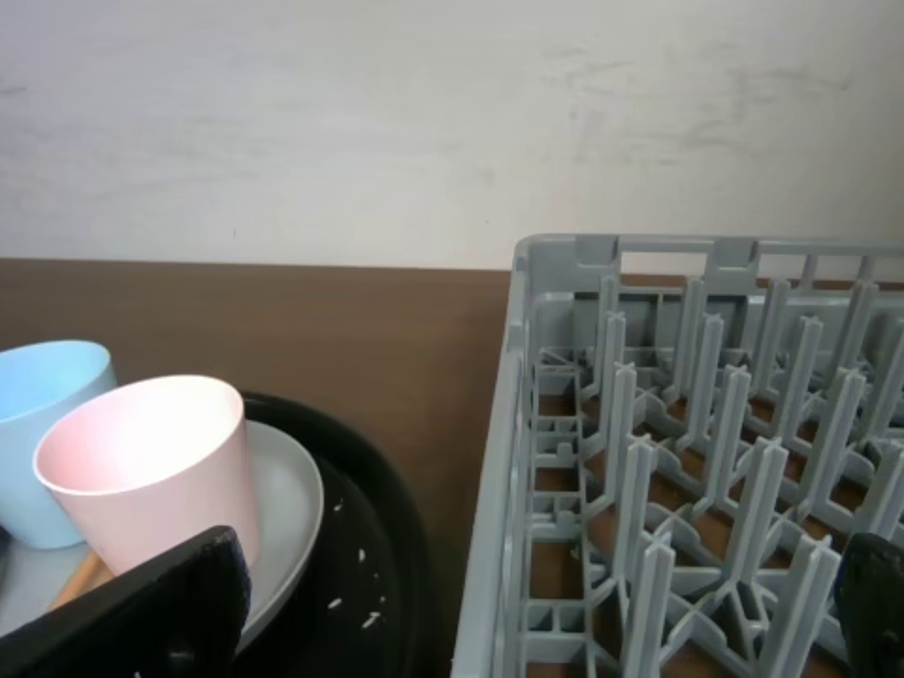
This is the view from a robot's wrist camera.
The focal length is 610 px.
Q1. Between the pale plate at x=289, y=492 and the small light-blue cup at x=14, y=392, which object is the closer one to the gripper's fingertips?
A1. The pale plate

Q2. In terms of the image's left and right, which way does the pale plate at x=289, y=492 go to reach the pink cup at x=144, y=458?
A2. Left

